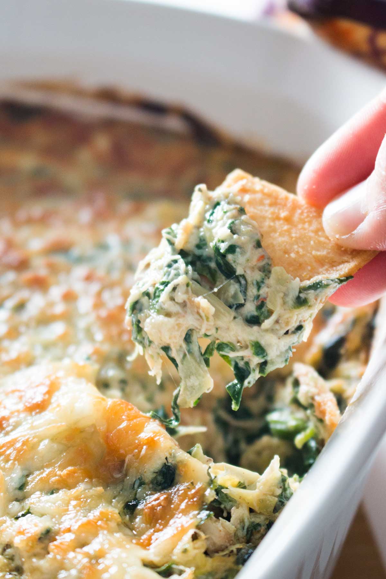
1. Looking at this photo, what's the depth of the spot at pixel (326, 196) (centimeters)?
25.6 cm.
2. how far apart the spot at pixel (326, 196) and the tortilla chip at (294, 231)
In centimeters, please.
2.3 cm.
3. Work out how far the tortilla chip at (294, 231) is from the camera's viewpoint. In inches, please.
9.4 in.
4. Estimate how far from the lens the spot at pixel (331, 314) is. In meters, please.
0.299 m.
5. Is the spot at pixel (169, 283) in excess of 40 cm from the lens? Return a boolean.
False
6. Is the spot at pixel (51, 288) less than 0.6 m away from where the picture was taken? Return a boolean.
True
